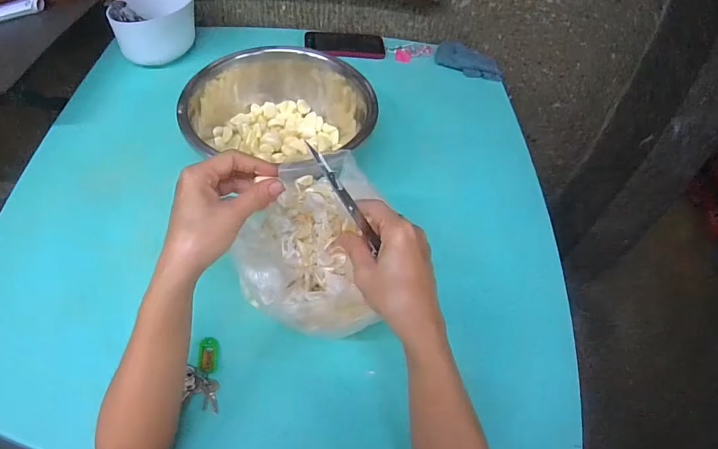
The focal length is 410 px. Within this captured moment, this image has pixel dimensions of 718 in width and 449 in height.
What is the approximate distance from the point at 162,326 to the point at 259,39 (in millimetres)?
711

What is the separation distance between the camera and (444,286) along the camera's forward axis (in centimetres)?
53.4

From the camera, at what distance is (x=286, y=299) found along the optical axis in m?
0.415

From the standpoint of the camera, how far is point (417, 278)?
0.318 meters

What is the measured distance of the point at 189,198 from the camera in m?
0.306

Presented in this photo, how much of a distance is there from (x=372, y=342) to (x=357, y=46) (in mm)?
608

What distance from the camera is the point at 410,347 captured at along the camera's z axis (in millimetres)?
319

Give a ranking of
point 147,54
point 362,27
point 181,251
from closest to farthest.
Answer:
point 181,251
point 147,54
point 362,27

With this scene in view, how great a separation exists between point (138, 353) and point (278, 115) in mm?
456

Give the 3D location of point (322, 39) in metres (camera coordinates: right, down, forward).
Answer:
(-0.061, -0.393, 0.812)

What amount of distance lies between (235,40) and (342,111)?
1.303 feet

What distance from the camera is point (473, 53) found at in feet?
2.789

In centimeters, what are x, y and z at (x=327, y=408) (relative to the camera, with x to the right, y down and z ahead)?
(-2.7, 19.8, 41.2)

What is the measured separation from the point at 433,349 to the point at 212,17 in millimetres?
861

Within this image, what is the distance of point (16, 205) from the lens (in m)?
0.484

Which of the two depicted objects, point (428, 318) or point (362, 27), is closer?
point (428, 318)

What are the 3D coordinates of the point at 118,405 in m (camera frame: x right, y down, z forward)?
(-0.196, 0.156, 0.279)

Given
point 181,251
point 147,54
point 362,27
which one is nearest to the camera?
point 181,251

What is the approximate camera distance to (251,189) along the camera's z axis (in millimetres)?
334

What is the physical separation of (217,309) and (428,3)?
0.764m

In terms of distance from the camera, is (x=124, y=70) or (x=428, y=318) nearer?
(x=428, y=318)

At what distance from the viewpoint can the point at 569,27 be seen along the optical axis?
2.680 feet
